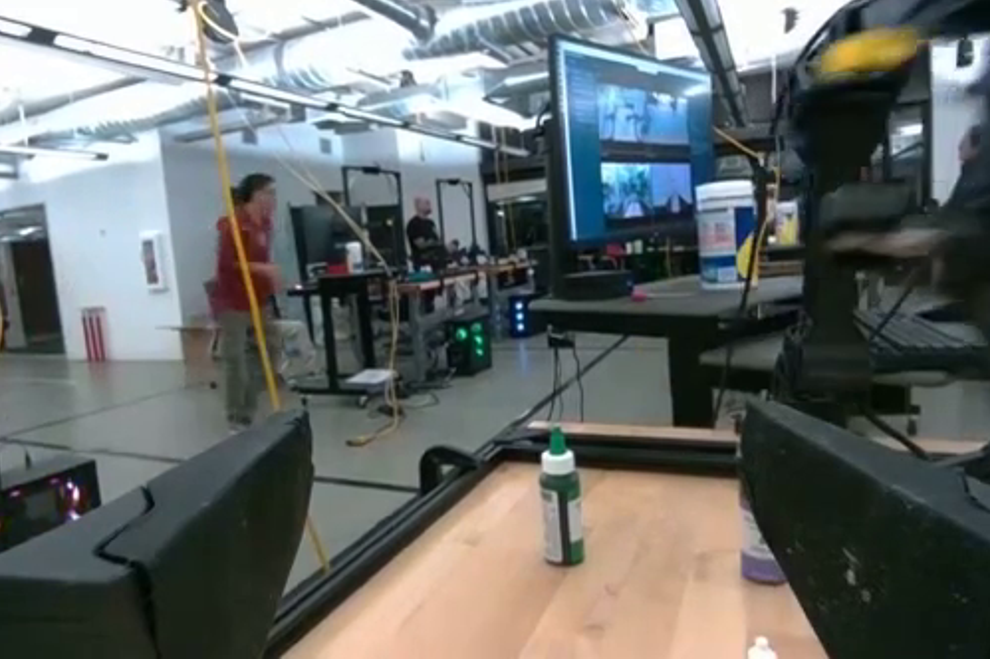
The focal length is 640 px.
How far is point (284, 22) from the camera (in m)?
4.734
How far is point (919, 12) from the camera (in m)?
0.368
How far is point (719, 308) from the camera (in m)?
1.099
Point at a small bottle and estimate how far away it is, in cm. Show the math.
Location: (560, 479)
Edges: (556, 427), (565, 564)
Apparent span = sqrt((565 - 556)^2 + (564 - 427)^2) = 137 px
Real span ≈ 11.7 cm
Distance = focal length * real span / apparent span = 640 * 11.7 / 137 = 54.7 cm
